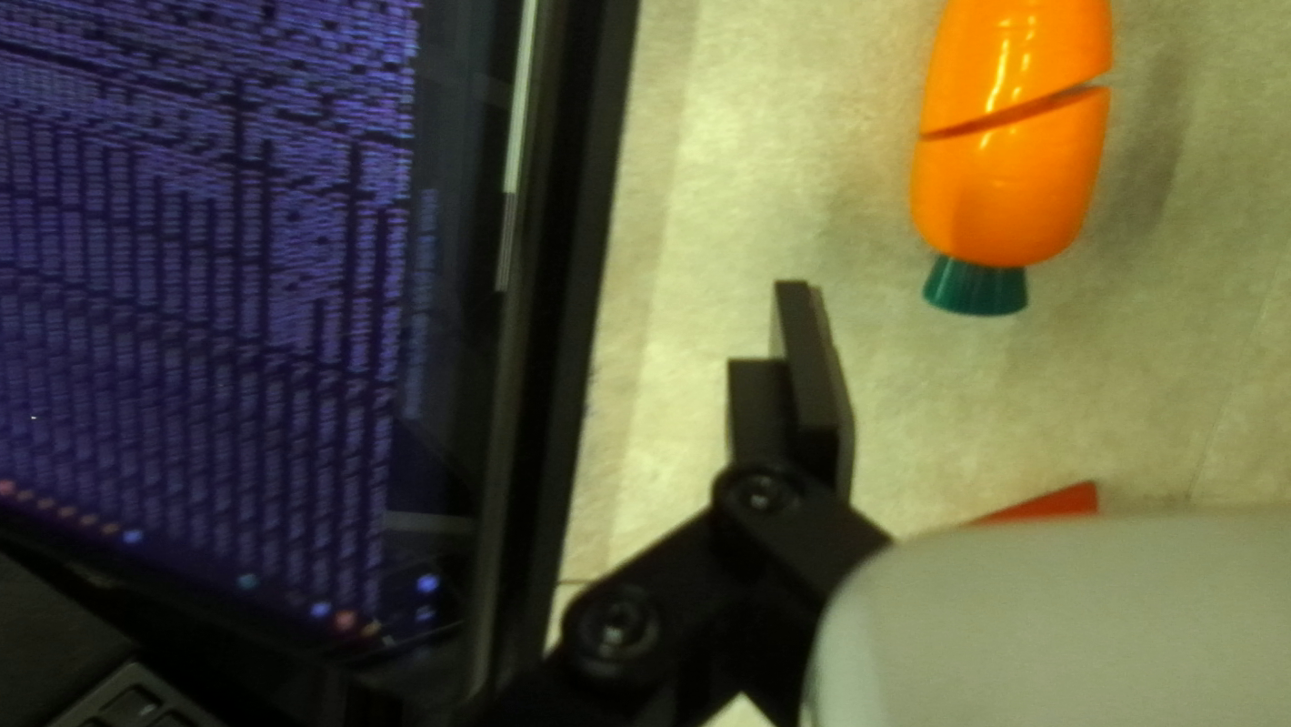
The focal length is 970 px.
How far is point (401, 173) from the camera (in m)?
0.17
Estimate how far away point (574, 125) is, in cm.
19.0
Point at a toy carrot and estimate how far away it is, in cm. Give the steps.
Location: (1012, 180)
Endpoints: (924, 81), (1108, 110)
Apparent size = sqrt((1108 - 924)^2 + (110 - 81)^2) = 186 px
Real size: about 3.4 cm
Depth = focal length * real size / apparent size = 970 * 3.4 / 186 = 17.7 cm
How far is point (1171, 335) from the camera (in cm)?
24.3
